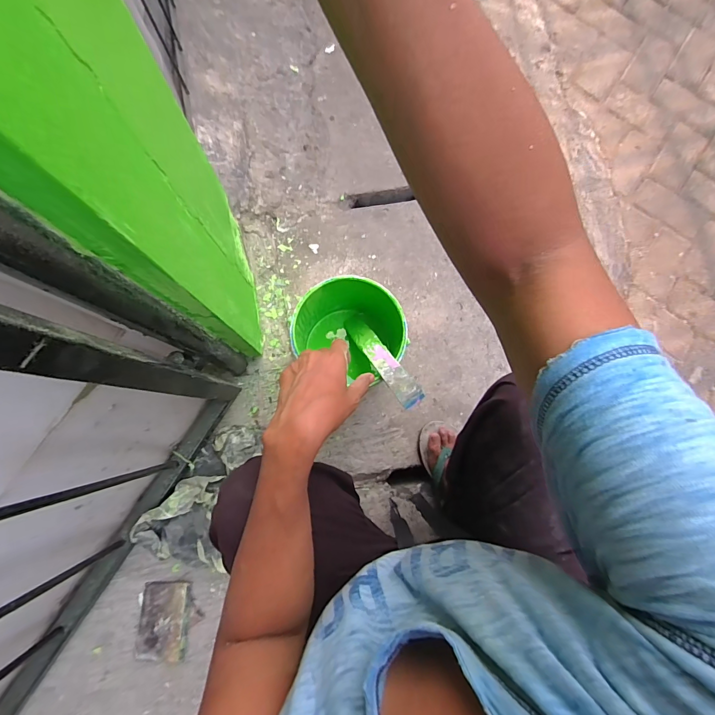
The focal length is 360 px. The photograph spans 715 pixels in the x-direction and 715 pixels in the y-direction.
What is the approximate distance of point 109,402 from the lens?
1.406 ft

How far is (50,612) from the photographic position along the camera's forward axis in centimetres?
55.9

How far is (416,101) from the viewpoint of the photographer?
0.164 m

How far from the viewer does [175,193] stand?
0.395 meters

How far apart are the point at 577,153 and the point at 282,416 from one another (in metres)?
1.104

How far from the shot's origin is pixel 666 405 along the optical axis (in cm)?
15.7

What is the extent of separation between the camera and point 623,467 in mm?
156

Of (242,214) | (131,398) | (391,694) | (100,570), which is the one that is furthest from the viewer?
(242,214)

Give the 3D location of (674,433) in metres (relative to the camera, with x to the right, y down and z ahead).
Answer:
(0.132, 0.032, 0.150)

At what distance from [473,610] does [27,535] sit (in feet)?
1.741

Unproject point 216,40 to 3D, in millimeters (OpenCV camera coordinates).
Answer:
(-305, -683, 776)

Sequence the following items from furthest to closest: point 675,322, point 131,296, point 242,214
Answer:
1. point 675,322
2. point 242,214
3. point 131,296

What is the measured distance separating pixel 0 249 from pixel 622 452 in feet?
1.109

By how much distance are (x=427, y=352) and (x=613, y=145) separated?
86.5 centimetres

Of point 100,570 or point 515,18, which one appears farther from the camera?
point 515,18

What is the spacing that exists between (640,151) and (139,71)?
1.232 meters

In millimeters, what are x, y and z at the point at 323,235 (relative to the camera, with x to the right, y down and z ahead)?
(-76, -269, 795)

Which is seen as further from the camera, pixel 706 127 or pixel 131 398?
pixel 706 127

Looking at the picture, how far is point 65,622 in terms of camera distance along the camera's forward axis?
22.52 inches

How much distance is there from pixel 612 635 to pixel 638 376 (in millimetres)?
115

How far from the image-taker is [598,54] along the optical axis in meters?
1.043

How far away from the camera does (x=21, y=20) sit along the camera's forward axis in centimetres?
20.0

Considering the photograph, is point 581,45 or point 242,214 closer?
point 242,214
